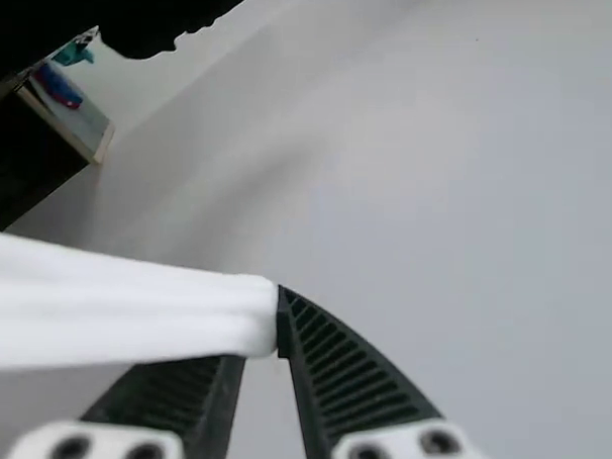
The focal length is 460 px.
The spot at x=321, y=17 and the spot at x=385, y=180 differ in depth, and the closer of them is the spot at x=385, y=180.
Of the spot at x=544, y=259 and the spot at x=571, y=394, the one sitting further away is the spot at x=544, y=259.
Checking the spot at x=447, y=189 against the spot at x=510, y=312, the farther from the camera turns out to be the spot at x=447, y=189.
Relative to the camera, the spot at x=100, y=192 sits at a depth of sixty-six centimetres.
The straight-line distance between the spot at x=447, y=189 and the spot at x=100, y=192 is forty-eight centimetres.
